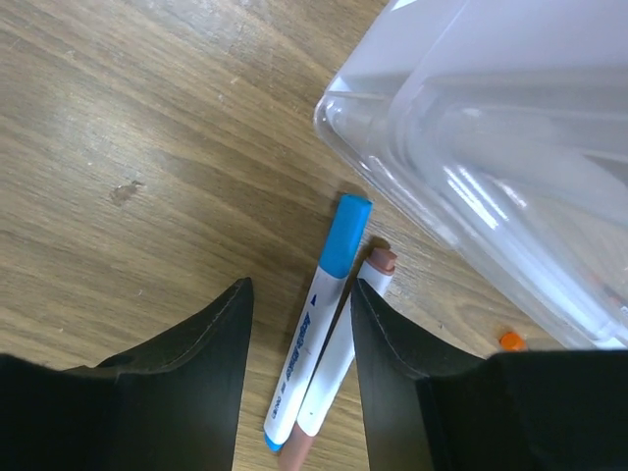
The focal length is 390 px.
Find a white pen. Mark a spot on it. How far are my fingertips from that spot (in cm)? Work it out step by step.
Where the fingertips would meet: pixel (300, 288), depth ~ 14.9 cm
White pen: pixel (351, 213), depth ~ 14.2 cm
Forward = object depth - fingertip depth = 14.2 - 14.9 = -0.7 cm
Right of the fingertips ~ 1.9 cm
Down from the fingertips ~ -2.8 cm
Distance = sqrt(forward**2 + right**2 + down**2) = sqrt((-0.7)**2 + 1.9**2 + (-2.8)**2) = 3.5 cm
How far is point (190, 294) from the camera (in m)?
0.151
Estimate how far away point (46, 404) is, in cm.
4.2
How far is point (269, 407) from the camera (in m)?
0.179
